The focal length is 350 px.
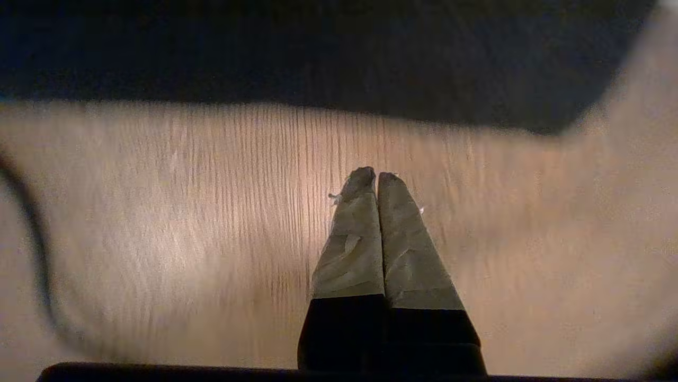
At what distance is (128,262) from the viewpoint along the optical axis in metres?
0.280

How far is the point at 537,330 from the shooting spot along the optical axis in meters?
0.712

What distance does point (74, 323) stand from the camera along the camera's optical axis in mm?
282

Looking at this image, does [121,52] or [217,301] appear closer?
[121,52]

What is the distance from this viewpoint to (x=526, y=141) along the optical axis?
1.427ft

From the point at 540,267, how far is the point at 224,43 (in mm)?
604

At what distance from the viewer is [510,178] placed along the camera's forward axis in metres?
0.454

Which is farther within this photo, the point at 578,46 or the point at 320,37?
the point at 578,46

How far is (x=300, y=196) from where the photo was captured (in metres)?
0.324

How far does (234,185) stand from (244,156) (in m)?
0.027

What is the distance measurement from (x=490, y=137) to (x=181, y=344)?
1.312ft

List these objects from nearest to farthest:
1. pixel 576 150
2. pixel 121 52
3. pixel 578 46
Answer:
pixel 121 52, pixel 578 46, pixel 576 150

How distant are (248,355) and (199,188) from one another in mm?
213

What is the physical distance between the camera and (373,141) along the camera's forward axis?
33.4 centimetres

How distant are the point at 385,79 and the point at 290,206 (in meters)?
0.145

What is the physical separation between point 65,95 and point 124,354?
0.232 meters

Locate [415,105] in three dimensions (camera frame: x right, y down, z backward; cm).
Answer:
(7.3, -8.8, -33.6)

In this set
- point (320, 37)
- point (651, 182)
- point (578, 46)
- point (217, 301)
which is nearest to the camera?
point (320, 37)

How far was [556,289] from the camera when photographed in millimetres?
672

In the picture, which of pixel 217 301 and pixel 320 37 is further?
pixel 217 301

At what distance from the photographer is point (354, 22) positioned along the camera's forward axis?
275 millimetres

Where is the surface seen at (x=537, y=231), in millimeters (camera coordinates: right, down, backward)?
(313, 56, -544)

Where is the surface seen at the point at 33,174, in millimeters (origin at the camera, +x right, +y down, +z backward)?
(-201, -14, -226)
